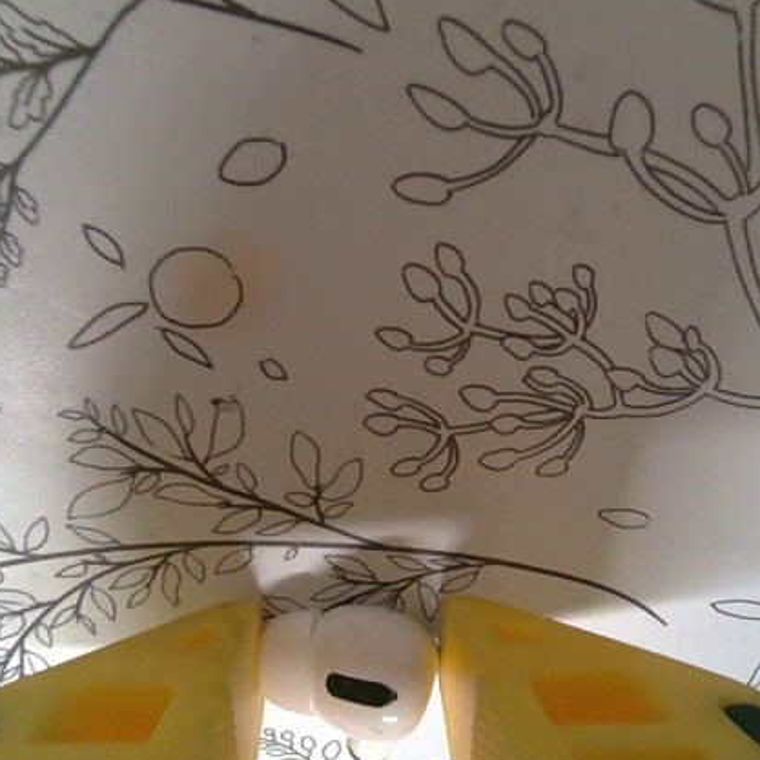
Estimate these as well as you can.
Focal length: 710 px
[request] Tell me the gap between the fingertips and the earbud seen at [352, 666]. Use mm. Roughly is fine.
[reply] 8 millimeters
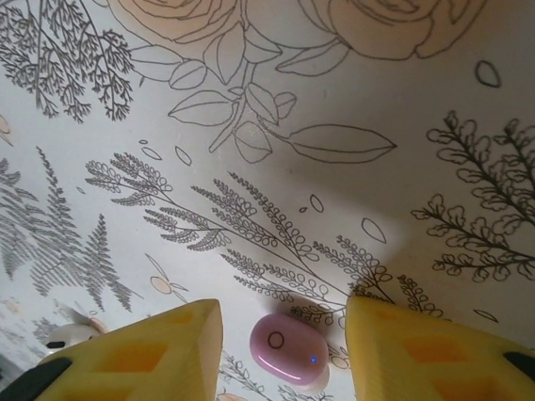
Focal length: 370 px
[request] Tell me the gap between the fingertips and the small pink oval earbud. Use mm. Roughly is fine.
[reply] 8 millimeters
